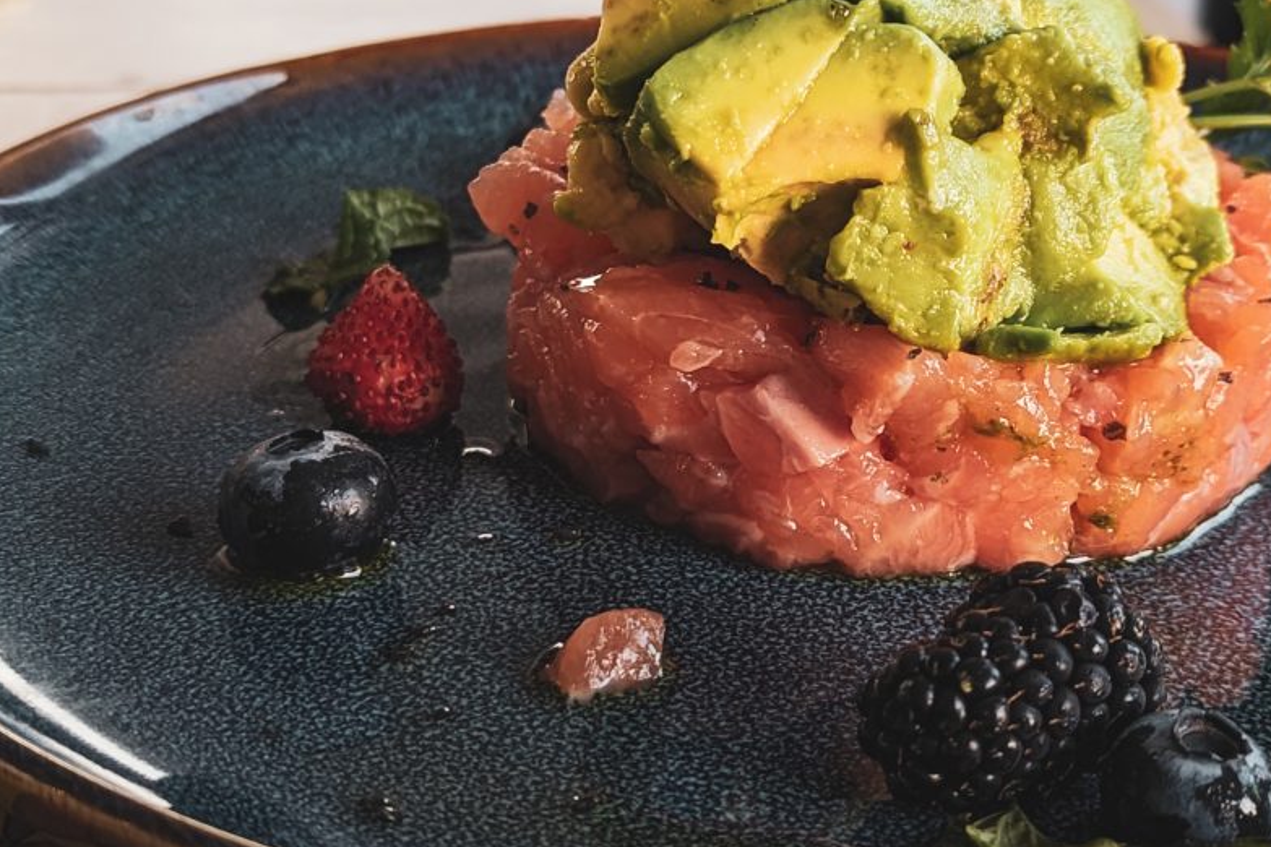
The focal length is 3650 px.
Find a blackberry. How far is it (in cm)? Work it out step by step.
Location: (1010, 692)
Edge pixels: (880, 765), (1138, 619)
Size in pixels = sqrt((1138 - 880)**2 + (765 - 619)**2) = 296 px
Real size ~ 2.8 cm
Depth = focal length * real size / size in pixels = 3650 * 2.8 / 296 = 34.5 cm
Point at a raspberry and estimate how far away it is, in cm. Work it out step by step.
Location: (388, 359)
Edge pixels: (369, 279), (406, 432)
Size in pixels = sqrt((406 - 369)**2 + (432 - 279)**2) = 157 px
Real size ~ 1.7 cm
Depth = focal length * real size / size in pixels = 3650 * 1.7 / 157 = 39.5 cm
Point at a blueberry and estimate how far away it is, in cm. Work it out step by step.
Location: (305, 503)
Edge pixels: (218, 526), (393, 484)
Size in pixels = sqrt((393 - 218)**2 + (526 - 484)**2) = 180 px
Real size ~ 1.8 cm
Depth = focal length * real size / size in pixels = 3650 * 1.8 / 180 = 36.5 cm
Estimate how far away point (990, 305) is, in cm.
38.8
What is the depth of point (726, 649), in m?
0.37
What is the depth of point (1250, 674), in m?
0.37
